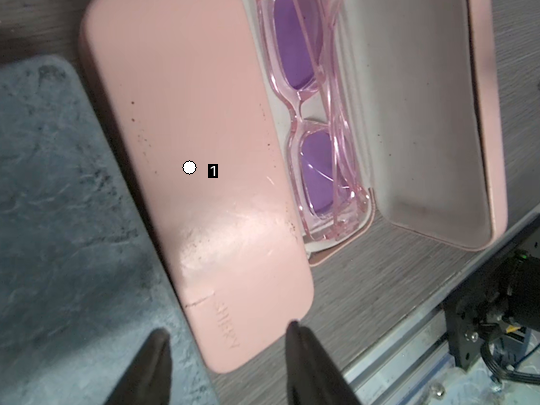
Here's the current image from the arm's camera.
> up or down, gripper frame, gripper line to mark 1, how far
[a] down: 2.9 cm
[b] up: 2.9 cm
b
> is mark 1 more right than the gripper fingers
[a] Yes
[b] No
b
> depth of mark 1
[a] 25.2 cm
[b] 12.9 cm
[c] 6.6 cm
b
